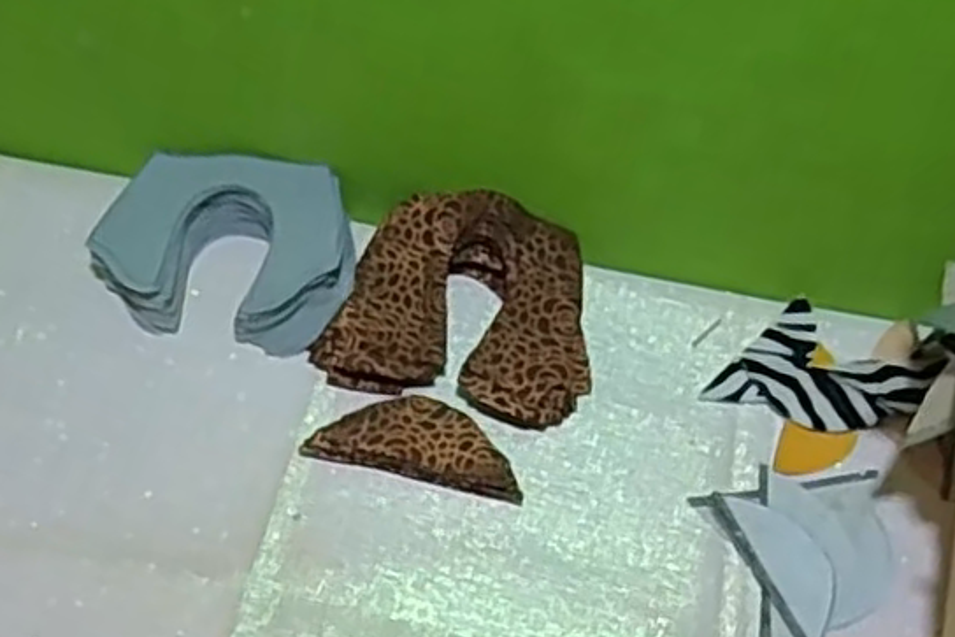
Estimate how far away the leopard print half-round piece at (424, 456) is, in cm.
65.9
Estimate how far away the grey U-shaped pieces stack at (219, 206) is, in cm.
70.8
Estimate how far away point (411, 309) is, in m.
0.672
